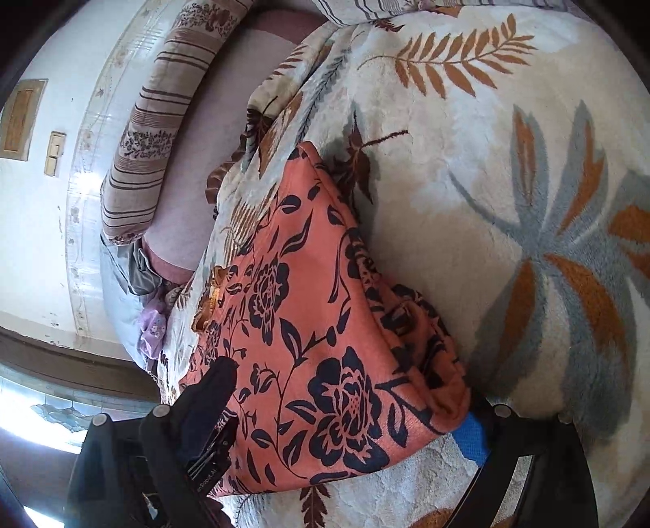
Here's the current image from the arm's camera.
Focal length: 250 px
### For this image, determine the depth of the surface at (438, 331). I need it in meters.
That's 0.100 m.

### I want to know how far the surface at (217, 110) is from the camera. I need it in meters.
It's about 0.387 m away.

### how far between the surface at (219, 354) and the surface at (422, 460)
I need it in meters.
Just about 0.255 m.

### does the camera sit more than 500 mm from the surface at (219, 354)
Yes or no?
no

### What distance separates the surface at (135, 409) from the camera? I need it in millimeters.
It's roughly 891 mm from the lens.

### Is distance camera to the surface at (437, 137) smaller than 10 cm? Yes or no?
no

